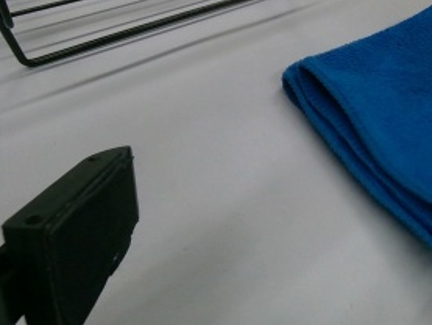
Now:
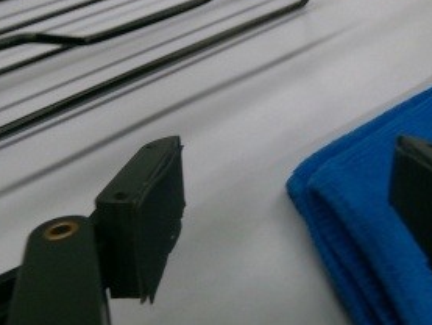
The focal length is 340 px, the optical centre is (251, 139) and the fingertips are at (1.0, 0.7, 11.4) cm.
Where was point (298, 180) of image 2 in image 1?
[290, 71]
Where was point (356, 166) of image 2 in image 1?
[328, 60]
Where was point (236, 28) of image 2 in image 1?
out of view
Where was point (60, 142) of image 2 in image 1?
[119, 58]
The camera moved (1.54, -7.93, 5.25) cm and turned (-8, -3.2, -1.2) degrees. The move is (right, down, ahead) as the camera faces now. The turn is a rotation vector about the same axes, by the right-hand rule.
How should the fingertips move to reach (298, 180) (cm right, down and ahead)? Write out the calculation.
In image 1: (290, 71)
Lens distortion: small
Corrected for the turn = (290, 71) rotated by (8, 3.2, 1.2) degrees = (313, 20)
Disparity in y = 20 − 180 = -160 px
Pixels from centre = 20 − 139 = -119 px
Depth = (focal length × move down − pixels from centre × move ahead) / disparity = (340 × (-7.93) − (-119) × 5.25) / (-160) = (-2696.2 − (-624.75)) / (-160) = -2071.45 / (-160) = 12.9 cm
Right of the camera = (x − centre x) × depth / focal length = (298 − 251) × 12.9 / 340 = 1.8 cm
Down from the camera = (y − centre y) × depth / focal length = (180 − 139) × 12.9 / 340 = 1.6 cm
Offset = (right, down, depth) − fingertips = (1.8, 1.6, 12.9) − (1.0, 0.7, 11.4) = (0.8, 0.9, 1.5) cm
Would closing now pinch that exact spot? maybe
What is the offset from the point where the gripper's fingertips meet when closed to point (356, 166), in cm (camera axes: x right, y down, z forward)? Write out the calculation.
In image 1: (328, 60)
Lens distortion: small
Corrected for the turn = (328, 60) rotated by (8, 3.2, 1.2) degrees = (354, 8)
Disparity in y = 8 − 166 = -158 px
Pixels from centre = 8 − 139 = -131 px
Depth = (focal length × move down − pixels from centre × move ahead) / disparity = (340 × (-7.93) − (-131) × 5.25) / (-158) = (-2696.2 − (-687.75)) / (-158) = -2008.45 / (-158) = 12.7 cm
Right of the camera = (x − centre x) × depth / focal length = (356 − 251) × 12.7 / 340 = 3.9 cm
Down from the camera = (y − centre y) × depth / focal length = (166 − 139) × 12.7 / 340 = 1.0 cm
Offset = (right, down, depth) − fingertips = (3.9, 1.0, 12.7) − (1.0, 0.7, 11.4) = (2.9, 0.3, 1.3) cm
Would closing now pinch that exact spot? maybe
